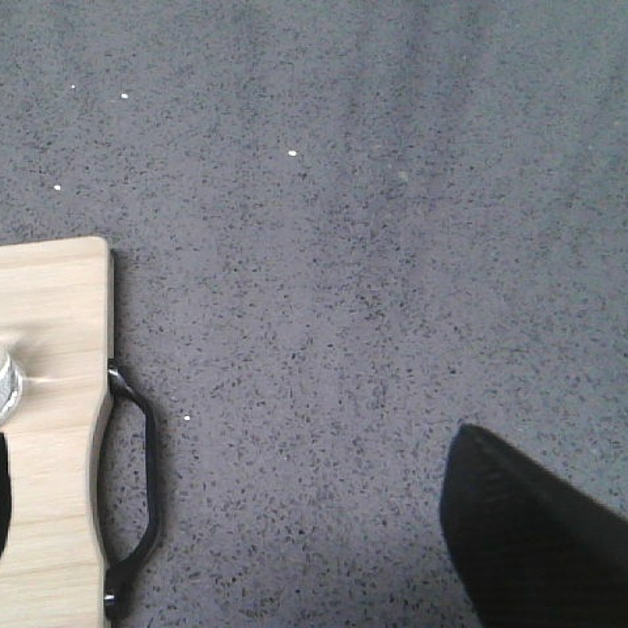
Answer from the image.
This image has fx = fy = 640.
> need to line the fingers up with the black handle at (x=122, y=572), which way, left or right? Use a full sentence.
Compared with the jaws, the black handle at (x=122, y=572) is off to the left.
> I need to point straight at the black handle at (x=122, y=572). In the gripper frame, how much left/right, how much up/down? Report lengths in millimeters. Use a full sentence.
To line the gripper up with the black handle at (x=122, y=572) in its own frame, it should move 43 millimeters to the left and 116 millimeters down.
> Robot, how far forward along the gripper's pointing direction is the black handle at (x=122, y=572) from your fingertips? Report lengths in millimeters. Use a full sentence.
Along the gripper's pointing direction, the black handle at (x=122, y=572) lies ahead of the fingertips by 99 millimeters.
